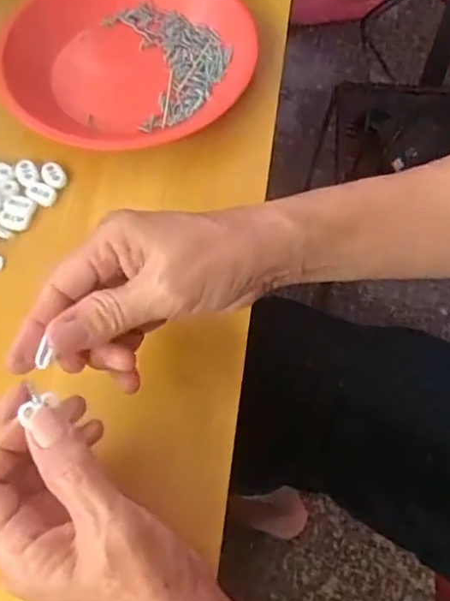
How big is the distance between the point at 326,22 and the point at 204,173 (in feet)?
3.084

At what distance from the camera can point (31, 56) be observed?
0.453 metres

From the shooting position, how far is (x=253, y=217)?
30.0cm

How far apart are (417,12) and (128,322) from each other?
3.695 feet

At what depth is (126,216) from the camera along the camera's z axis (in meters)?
0.290

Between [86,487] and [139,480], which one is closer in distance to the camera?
[86,487]

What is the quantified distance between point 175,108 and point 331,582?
64.7 centimetres

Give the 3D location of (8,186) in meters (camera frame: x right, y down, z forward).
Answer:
(-0.152, -0.080, 0.411)

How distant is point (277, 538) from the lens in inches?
31.05

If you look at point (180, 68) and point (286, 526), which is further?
point (286, 526)

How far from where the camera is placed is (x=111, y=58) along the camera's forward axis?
0.473m

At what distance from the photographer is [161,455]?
1.170 feet

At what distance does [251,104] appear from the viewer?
430 millimetres

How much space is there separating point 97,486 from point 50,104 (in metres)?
0.308

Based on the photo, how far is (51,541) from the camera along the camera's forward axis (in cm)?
25.0

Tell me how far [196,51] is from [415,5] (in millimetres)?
872

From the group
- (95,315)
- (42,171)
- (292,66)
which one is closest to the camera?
(95,315)

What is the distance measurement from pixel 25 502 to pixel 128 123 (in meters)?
0.286

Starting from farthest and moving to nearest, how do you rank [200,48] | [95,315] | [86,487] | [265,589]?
[265,589], [200,48], [95,315], [86,487]

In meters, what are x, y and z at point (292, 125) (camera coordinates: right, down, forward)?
(0.132, -0.343, 1.131)

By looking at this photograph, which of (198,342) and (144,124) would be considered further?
(144,124)

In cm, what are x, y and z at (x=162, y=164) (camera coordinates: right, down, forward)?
(-4.4, -9.5, 40.6)

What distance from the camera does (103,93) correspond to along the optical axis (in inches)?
17.88
